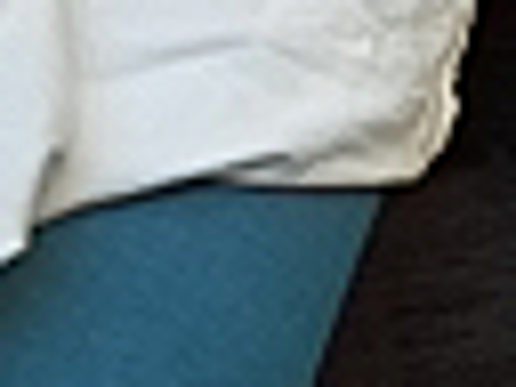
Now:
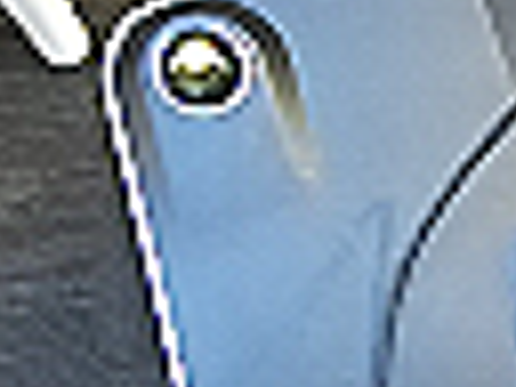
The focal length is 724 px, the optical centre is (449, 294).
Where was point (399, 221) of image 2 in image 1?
out of view
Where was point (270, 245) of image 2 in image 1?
out of view
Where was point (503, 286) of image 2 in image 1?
out of view
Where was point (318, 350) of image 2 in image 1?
out of view
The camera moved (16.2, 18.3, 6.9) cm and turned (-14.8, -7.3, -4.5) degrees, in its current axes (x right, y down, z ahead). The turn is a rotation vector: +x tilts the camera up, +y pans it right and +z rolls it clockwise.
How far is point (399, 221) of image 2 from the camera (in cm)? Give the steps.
Match in image 1: out of view, so can't triangulate
Estimated depth ≈ 40.5 cm
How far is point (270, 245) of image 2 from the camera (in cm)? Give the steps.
Match in image 1: out of view, so can't triangulate
Estimated depth ≈ 39.2 cm
